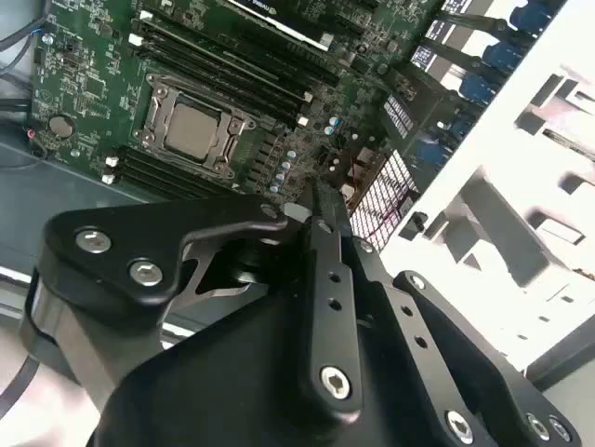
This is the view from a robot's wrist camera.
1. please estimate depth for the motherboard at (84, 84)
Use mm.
approximately 325 mm
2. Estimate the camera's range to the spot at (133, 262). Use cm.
approximately 7.5 cm
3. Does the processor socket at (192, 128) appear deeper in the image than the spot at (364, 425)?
yes
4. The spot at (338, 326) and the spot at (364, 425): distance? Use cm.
approximately 1.9 cm
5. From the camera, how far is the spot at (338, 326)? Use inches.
approximately 3.1 in
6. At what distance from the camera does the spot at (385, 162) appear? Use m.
approximately 0.315 m
